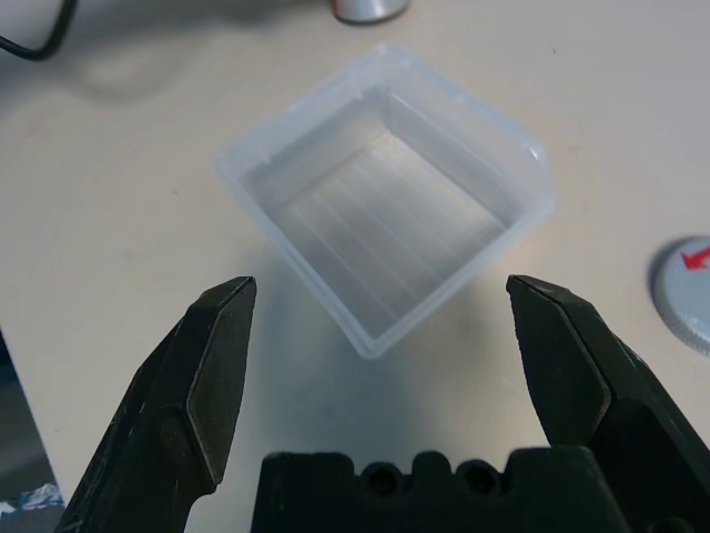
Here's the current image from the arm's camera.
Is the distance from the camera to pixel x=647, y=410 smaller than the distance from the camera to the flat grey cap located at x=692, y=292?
Yes.

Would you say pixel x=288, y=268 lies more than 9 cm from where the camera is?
Yes.

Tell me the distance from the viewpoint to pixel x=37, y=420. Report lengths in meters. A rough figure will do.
0.18

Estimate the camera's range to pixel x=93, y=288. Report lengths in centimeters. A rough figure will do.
21

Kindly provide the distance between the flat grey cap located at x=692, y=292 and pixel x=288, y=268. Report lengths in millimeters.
160

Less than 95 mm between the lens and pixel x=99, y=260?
No.

